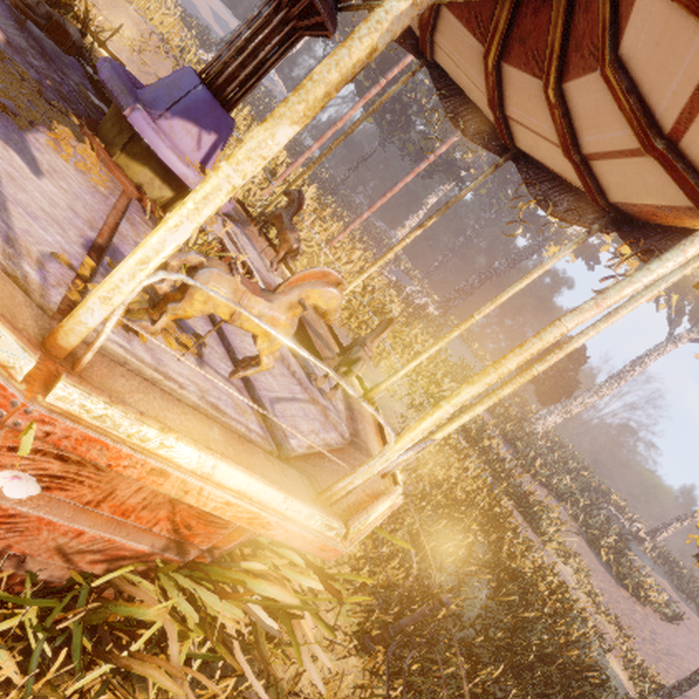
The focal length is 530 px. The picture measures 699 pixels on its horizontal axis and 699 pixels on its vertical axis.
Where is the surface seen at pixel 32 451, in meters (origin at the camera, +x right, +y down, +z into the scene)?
(-1.51, 0.48, 2.29)

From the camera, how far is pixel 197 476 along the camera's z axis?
7.28 feet

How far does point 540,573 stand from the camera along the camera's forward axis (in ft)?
36.0

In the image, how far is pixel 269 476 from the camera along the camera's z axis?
2860 millimetres

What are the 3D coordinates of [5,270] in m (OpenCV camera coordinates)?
(-1.52, -0.34, 2.20)

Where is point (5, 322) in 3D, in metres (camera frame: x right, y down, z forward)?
(-1.17, -0.09, 1.67)

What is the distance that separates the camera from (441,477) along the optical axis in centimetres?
1014

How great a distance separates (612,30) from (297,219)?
1042cm

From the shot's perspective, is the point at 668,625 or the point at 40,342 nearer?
the point at 40,342

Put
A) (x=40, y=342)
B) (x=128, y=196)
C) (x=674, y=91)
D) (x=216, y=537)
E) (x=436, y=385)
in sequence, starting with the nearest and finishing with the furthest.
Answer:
(x=40, y=342) → (x=216, y=537) → (x=674, y=91) → (x=128, y=196) → (x=436, y=385)

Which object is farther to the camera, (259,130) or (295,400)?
(295,400)

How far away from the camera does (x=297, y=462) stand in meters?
3.70

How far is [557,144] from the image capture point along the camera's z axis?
6.34m

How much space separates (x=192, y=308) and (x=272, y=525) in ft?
3.98

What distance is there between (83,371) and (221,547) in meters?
2.00

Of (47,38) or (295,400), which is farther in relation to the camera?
(47,38)

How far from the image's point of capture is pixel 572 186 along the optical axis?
23.9ft

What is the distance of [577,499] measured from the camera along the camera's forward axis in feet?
92.4

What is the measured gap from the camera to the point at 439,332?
43681mm

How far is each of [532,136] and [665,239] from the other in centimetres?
199

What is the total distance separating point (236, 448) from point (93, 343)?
103 centimetres

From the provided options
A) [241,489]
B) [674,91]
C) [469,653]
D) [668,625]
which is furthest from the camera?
[668,625]

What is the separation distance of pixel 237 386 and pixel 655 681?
16.2 m
